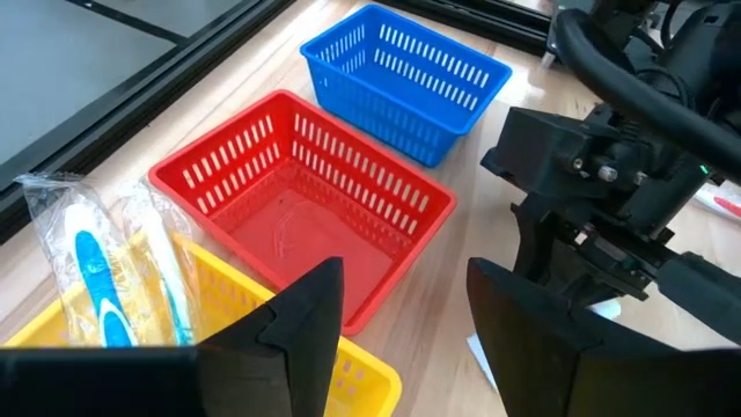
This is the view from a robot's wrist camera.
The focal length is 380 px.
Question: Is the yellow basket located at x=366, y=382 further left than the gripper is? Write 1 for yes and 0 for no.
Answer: 1

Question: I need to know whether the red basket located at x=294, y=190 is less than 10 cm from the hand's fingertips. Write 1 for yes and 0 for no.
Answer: 0

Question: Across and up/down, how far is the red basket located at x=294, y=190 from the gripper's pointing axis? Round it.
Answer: 7 cm to the left, 3 cm down

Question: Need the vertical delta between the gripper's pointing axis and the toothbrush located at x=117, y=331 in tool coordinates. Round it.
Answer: 5 cm down

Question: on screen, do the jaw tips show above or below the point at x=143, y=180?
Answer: below

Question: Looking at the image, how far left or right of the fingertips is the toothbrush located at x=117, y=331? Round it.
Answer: 12 cm to the left

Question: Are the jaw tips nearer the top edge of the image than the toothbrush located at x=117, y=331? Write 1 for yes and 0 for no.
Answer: 1

